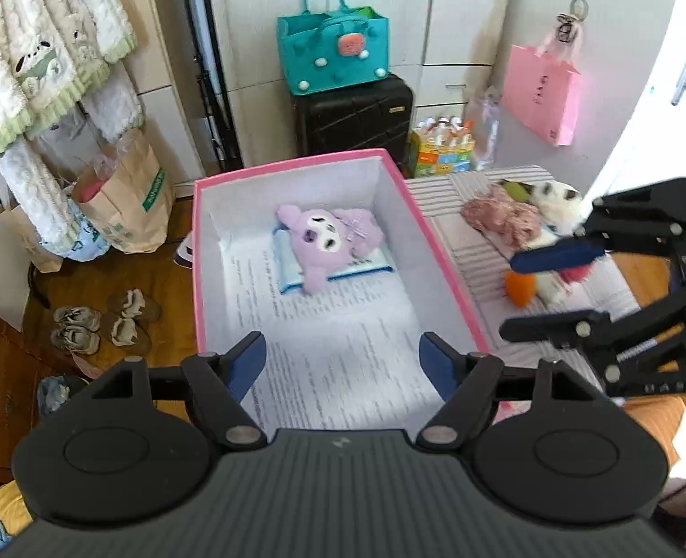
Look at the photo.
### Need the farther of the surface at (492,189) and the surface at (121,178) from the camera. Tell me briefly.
the surface at (121,178)

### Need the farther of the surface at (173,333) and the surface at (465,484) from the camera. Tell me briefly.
the surface at (173,333)

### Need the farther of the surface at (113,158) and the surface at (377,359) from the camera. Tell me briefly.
the surface at (113,158)

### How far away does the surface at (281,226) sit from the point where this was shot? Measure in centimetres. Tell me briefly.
Roughly 39.2 cm from the viewpoint.

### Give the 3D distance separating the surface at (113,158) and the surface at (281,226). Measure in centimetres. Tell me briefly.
Roughly 82.5 cm.

